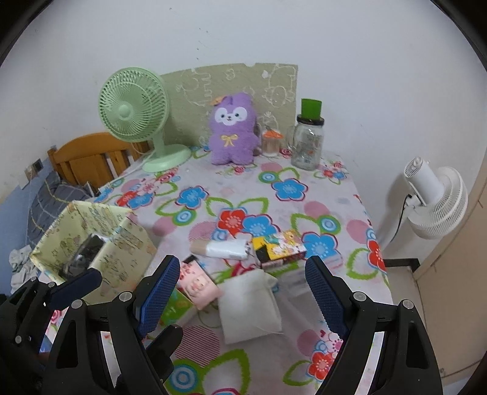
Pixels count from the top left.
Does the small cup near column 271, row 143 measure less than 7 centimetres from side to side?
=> Yep
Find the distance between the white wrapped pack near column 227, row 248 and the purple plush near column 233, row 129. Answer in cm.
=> 33.0 centimetres
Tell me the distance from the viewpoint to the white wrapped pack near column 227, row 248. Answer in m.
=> 0.278 metres
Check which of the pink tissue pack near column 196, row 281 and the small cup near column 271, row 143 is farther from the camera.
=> The small cup
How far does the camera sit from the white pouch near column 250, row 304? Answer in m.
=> 0.206 metres
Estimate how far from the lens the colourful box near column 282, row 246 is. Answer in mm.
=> 269 millimetres
